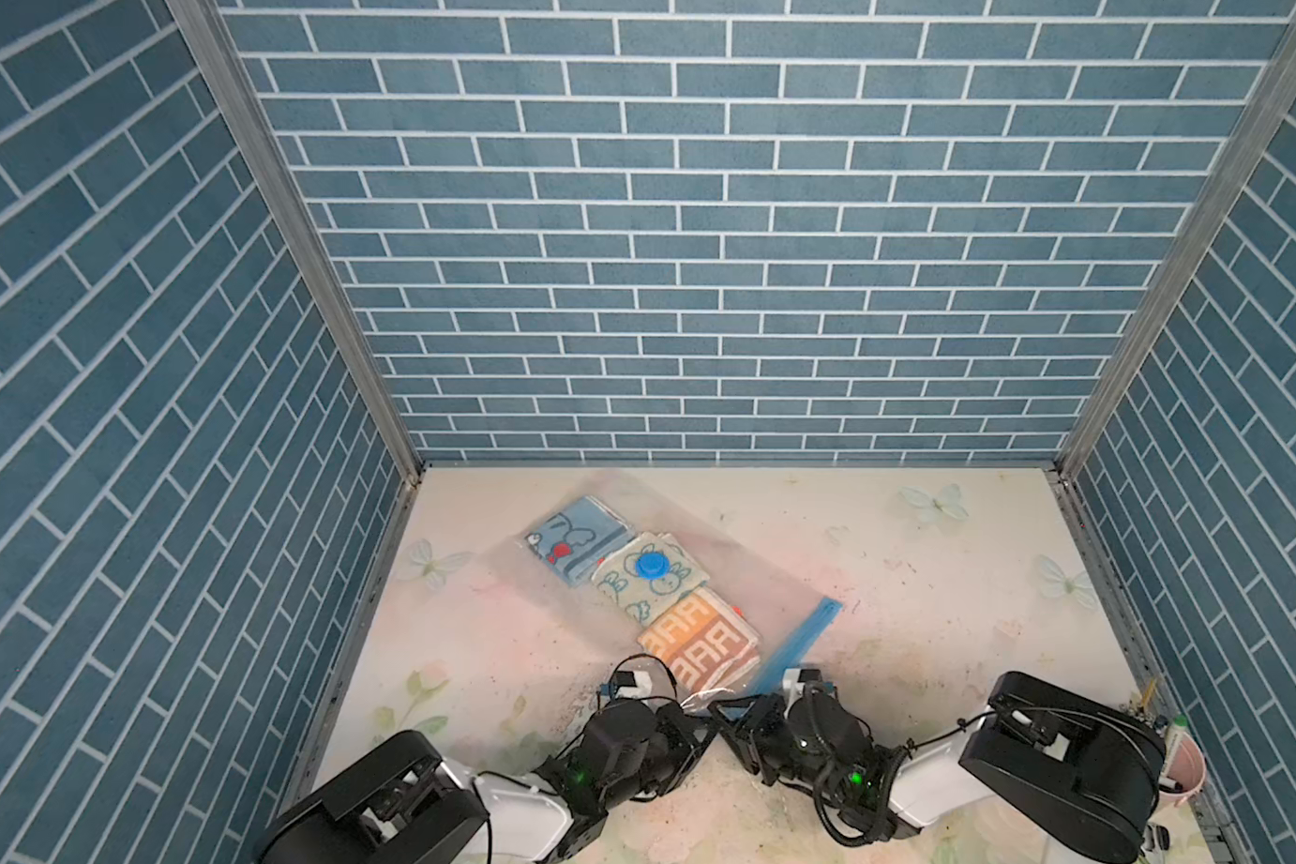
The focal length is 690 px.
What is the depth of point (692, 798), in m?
0.867
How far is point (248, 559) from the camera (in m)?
0.838
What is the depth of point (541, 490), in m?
1.220
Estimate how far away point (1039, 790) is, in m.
0.490
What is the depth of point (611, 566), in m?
1.063
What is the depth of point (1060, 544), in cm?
115.2
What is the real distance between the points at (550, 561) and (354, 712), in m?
0.337
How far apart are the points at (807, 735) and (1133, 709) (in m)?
0.373
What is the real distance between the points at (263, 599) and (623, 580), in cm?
46.3
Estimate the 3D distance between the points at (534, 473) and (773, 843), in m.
0.740
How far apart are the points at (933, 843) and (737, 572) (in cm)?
46.5
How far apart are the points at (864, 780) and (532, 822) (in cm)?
34.8
